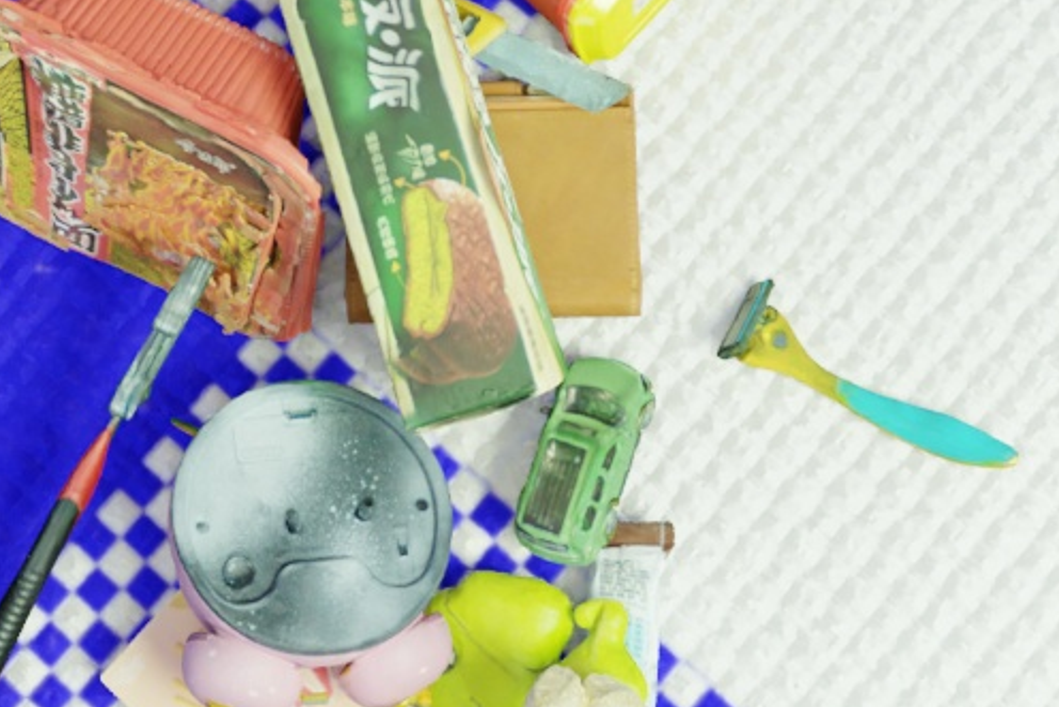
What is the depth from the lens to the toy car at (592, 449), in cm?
83.7
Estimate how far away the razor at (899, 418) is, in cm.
84.4
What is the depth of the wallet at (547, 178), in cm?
86.8
